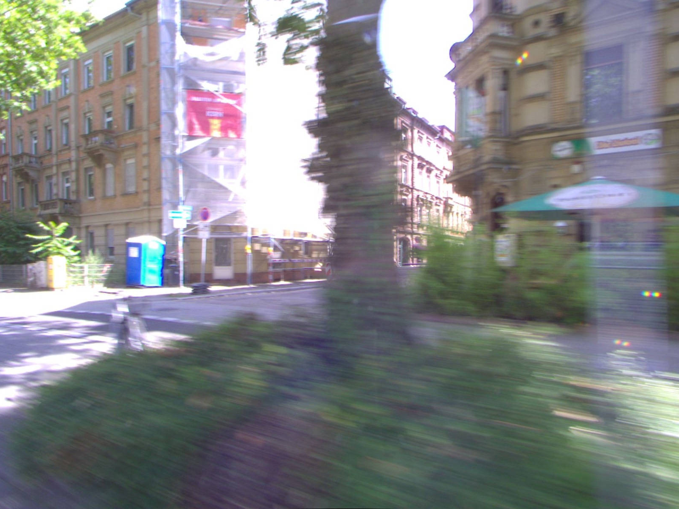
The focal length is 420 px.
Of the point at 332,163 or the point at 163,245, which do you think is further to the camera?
the point at 163,245

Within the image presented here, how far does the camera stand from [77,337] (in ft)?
25.6

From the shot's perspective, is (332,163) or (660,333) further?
(660,333)

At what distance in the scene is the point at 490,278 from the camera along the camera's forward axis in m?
8.45

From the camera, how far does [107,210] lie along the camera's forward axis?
26487mm

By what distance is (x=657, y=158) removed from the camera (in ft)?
38.4

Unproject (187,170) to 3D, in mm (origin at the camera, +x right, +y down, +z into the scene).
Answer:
(-7950, -4199, 21906)

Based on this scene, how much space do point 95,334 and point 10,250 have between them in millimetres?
16583

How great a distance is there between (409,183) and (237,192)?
19139mm

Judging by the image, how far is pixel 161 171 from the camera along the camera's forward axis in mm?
23412

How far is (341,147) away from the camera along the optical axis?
10.4ft

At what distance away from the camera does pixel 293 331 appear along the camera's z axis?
820 centimetres

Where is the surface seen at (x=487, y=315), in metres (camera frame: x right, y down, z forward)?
(3.00, 1.20, 8.40)

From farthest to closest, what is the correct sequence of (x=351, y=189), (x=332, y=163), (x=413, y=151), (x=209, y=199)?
1. (x=209, y=199)
2. (x=413, y=151)
3. (x=332, y=163)
4. (x=351, y=189)

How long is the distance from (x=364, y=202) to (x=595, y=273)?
5.95 meters

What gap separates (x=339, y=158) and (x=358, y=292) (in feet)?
3.31

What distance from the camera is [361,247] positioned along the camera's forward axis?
10.1 ft

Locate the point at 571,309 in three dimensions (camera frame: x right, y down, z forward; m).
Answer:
(4.28, 0.97, 7.65)

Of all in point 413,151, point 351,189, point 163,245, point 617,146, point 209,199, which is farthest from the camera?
point 209,199

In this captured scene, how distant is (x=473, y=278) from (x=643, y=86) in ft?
24.1

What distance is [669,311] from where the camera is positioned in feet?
22.9

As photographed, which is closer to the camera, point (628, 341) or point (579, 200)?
point (628, 341)

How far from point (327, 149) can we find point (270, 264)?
73.5 feet
